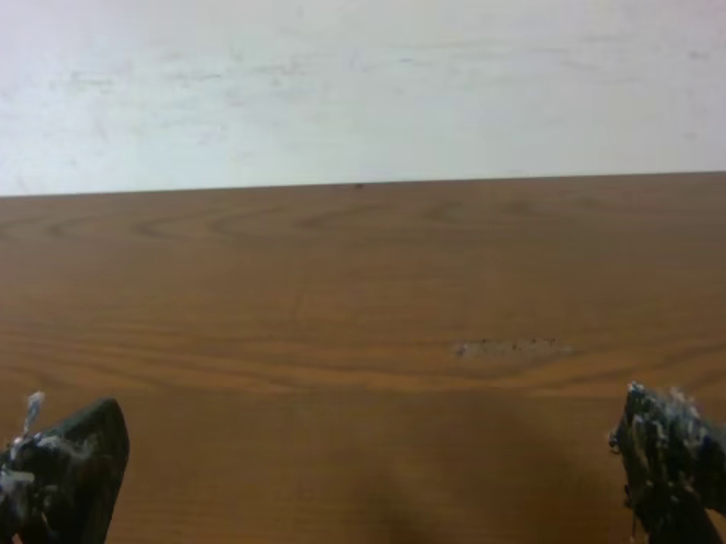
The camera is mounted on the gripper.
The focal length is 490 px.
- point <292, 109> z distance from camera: 56.9 cm
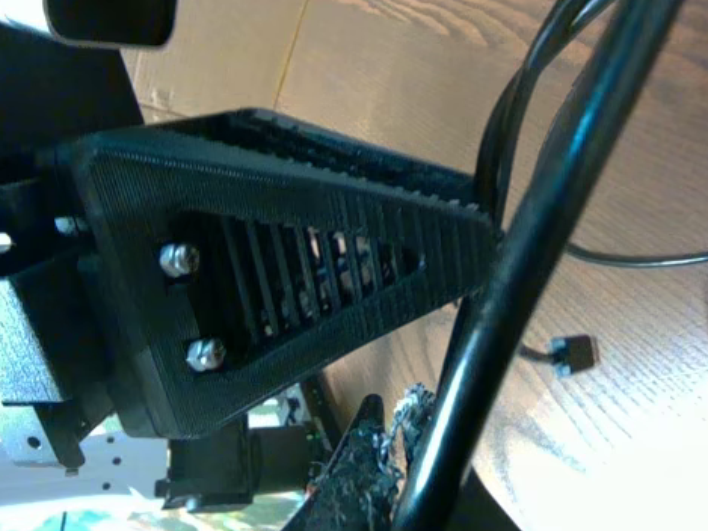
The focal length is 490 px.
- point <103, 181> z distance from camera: 8.7 cm
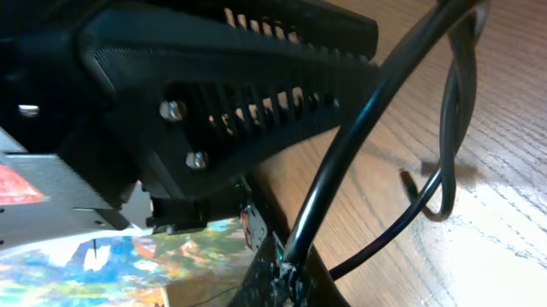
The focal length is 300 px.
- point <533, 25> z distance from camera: 16.8 cm
